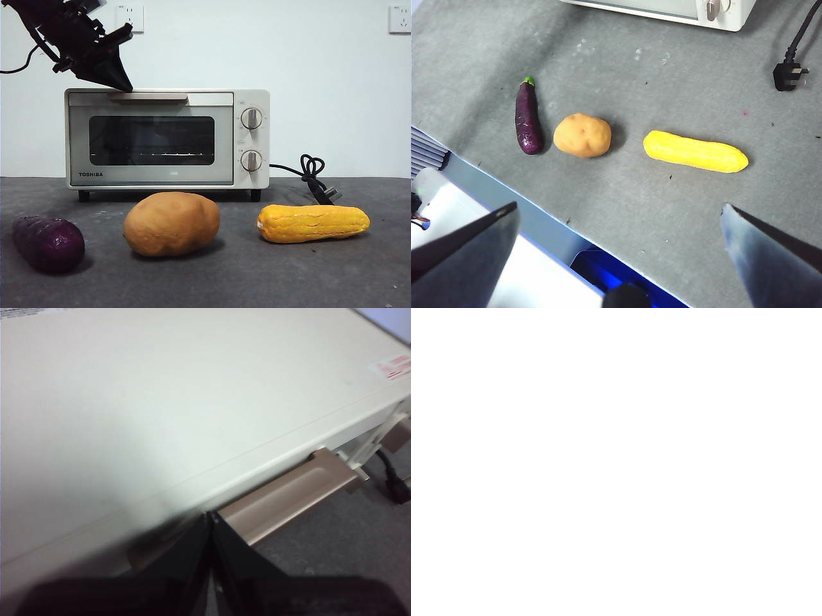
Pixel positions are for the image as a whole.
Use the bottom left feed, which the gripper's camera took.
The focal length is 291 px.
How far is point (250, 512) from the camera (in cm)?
16.2
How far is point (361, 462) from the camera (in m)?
0.323
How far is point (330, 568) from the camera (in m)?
0.348
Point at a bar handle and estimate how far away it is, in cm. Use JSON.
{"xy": [286, 496], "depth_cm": 17.1}
